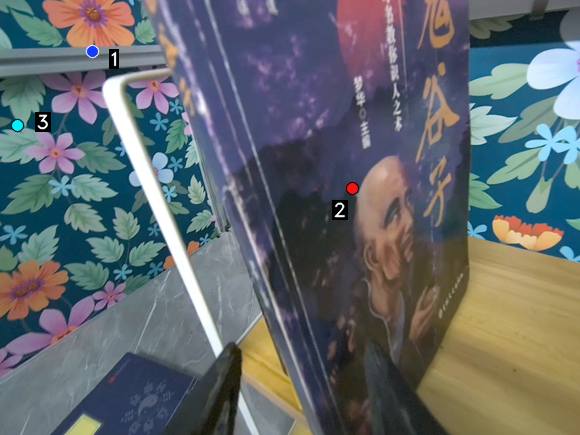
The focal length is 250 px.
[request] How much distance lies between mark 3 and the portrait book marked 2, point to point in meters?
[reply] 0.538 meters
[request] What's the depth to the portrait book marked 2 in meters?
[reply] 0.088 meters
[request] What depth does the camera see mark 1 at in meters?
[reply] 0.397 meters
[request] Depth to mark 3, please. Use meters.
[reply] 0.390 meters
